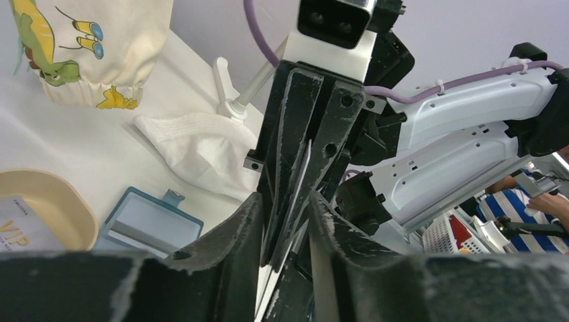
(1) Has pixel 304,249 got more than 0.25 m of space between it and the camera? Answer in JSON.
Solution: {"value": true}
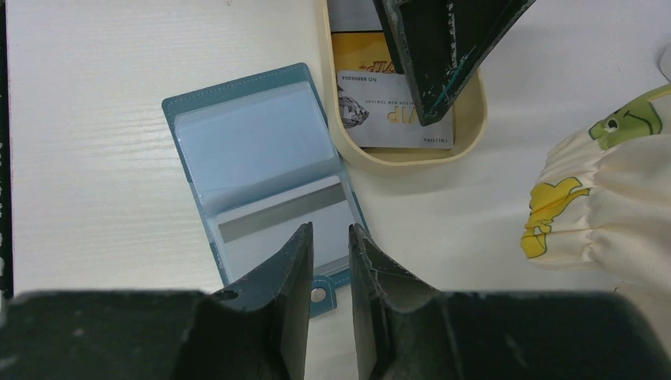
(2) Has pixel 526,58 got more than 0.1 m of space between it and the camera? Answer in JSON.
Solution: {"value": true}
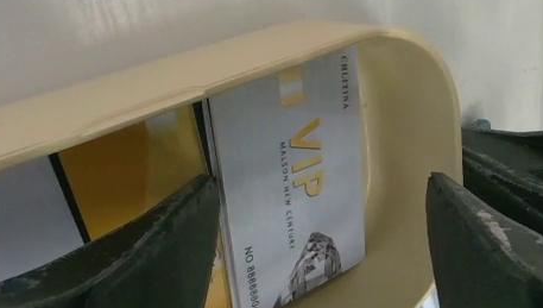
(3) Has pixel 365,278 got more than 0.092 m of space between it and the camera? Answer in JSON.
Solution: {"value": true}
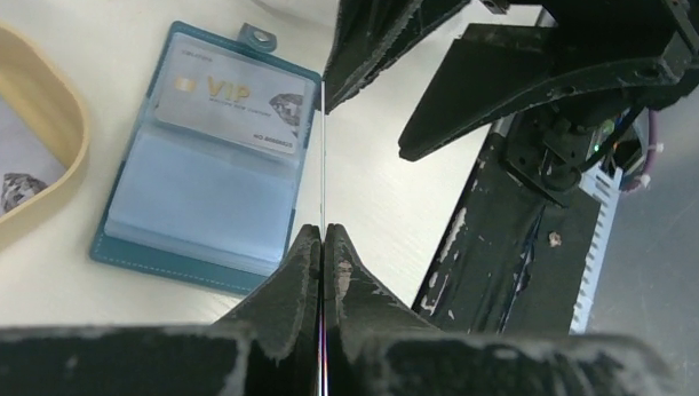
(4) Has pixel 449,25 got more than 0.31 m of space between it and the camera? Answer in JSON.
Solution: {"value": true}
